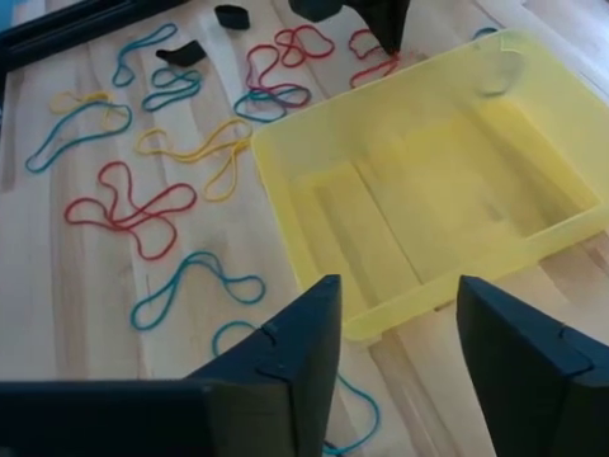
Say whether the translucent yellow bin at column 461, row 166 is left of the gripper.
No
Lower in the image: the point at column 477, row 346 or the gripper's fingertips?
In the image, the point at column 477, row 346 appears lower than the gripper's fingertips.
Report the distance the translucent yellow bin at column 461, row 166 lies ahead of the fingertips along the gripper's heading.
Something like 0.267 metres.
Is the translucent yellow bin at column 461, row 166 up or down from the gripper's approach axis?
Move down.
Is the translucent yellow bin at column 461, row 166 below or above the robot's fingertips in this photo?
In the photo, the translucent yellow bin at column 461, row 166 is above the robot's fingertips.
